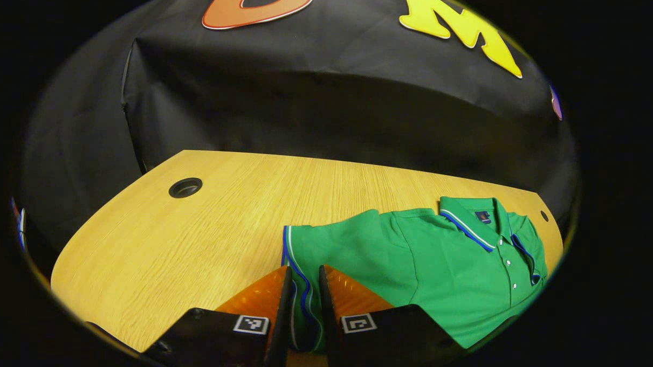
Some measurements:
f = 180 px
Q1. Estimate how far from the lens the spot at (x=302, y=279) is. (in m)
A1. ~0.134 m

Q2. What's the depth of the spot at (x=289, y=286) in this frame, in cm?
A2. ~10.4 cm

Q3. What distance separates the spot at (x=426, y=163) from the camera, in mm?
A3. ~387 mm

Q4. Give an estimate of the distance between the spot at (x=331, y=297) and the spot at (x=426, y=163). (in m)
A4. ~0.416 m

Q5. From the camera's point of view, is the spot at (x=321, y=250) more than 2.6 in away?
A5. yes

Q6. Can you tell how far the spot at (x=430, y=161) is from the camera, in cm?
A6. ~38.1 cm

